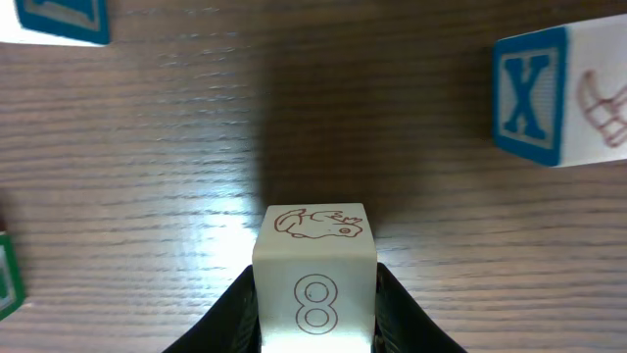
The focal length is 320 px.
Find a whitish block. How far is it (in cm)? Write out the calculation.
Pixel: (314, 254)
Edges: (255, 278), (375, 278)
Size in the image = 375 - 255 = 120 px
Physical size ~ 2.9 cm
Distance = focal length * physical size / size in the image = 320 * 2.9 / 120 = 7.7 cm
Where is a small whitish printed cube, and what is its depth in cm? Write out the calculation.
Pixel: (560, 73)
Edges: (560, 26), (560, 166)
Size in the image = 166 - 26 = 140 px
Physical size ~ 2.9 cm
Distance = focal length * physical size / size in the image = 320 * 2.9 / 140 = 6.6 cm
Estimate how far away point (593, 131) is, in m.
0.07
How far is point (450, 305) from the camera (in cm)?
11.3
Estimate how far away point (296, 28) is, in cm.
9.0
